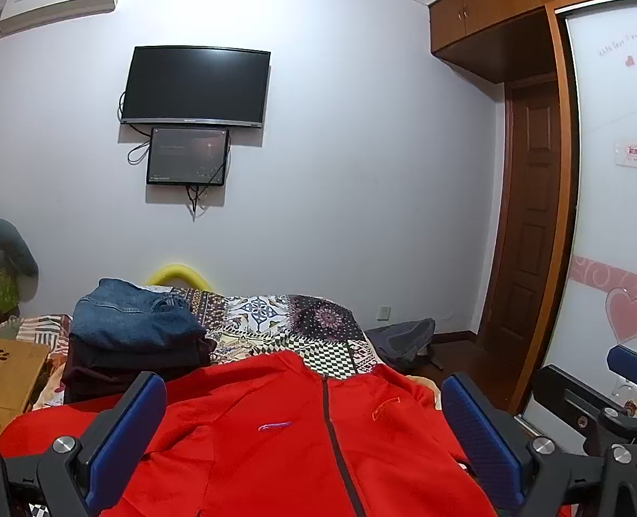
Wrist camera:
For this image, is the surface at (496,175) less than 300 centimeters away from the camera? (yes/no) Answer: yes
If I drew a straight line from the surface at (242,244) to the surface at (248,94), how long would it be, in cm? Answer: 80.7 centimeters or so.
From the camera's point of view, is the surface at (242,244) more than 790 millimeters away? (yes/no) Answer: yes
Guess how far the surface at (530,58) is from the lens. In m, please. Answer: 1.449 meters from the camera.
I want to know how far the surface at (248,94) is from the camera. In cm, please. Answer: That's 151.0 centimeters.
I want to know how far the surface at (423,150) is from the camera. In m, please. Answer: Somewhere near 1.965 meters.
